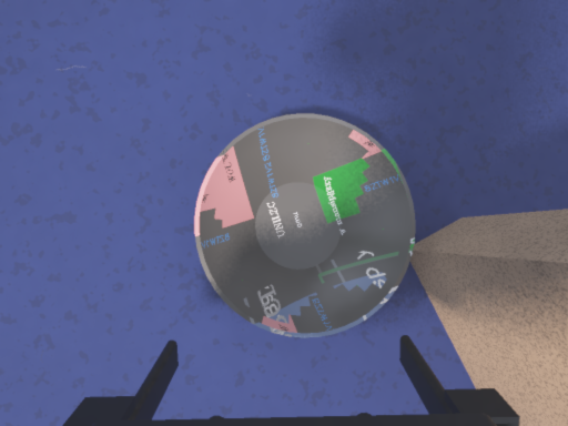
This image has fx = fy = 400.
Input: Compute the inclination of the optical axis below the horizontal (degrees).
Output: Approximately 82 deg.
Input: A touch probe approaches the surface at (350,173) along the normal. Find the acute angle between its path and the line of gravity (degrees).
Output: Approximately 46 deg.
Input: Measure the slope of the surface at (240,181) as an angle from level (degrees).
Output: Approximately 46 deg.
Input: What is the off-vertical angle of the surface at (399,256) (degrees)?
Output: Approximately 37 deg.
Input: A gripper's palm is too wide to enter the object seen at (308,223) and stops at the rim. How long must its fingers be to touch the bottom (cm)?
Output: Approximately 2.8 cm.
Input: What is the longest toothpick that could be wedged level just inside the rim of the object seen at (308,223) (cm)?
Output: Approximately 9.8 cm.
